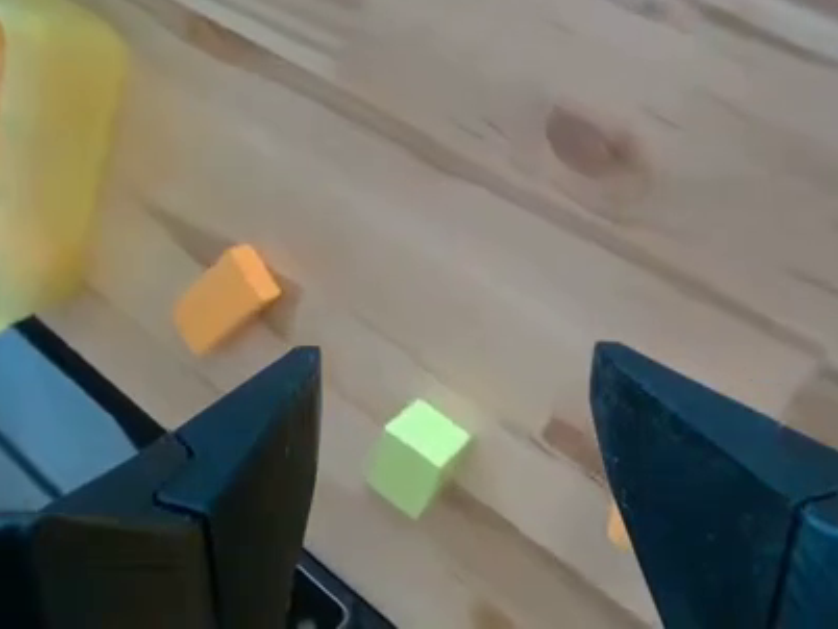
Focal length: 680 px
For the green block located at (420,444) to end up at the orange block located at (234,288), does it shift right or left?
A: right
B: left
B
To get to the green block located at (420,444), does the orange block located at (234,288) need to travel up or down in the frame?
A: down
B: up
A
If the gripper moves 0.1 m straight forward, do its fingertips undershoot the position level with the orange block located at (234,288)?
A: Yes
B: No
A
